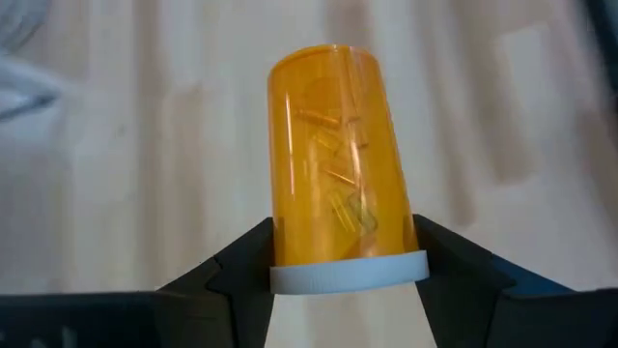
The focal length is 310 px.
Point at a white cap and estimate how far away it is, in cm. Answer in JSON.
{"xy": [350, 274], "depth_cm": 7.3}
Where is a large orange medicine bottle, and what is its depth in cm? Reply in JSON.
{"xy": [337, 165], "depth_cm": 8.4}
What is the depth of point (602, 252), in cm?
19.7
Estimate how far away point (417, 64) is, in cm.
25.1
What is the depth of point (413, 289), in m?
0.227
